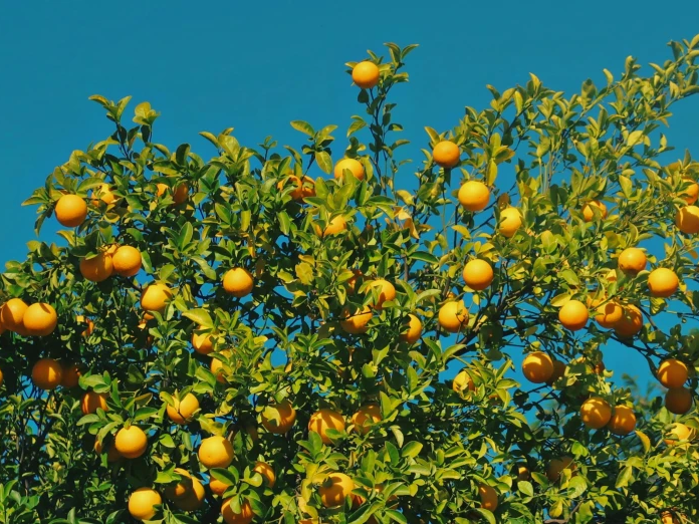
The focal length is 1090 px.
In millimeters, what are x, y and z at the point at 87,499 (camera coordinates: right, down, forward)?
(-1495, 1357, 6238)

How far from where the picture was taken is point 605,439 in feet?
19.3

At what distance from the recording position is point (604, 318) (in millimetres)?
5489

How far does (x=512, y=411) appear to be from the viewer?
5231 millimetres

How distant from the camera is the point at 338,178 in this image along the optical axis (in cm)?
581

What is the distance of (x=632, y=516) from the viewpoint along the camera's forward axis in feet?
18.8

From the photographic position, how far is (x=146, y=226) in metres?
5.71

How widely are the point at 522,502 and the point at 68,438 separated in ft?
9.32

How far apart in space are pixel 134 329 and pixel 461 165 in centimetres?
203

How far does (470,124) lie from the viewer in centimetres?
619

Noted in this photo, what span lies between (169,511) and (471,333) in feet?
5.94

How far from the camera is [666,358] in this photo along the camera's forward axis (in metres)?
5.92

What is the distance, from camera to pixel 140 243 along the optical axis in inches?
221

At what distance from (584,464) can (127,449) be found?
7.72 feet

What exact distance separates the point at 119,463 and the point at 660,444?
9.56 ft

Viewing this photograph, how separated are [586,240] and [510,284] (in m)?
0.46

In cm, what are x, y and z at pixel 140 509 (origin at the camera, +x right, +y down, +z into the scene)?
(-98, 116, 510)

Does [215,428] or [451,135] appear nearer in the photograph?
[215,428]

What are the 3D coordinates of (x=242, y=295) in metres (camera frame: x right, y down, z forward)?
(-0.53, 0.17, 5.45)

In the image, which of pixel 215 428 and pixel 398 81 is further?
pixel 398 81
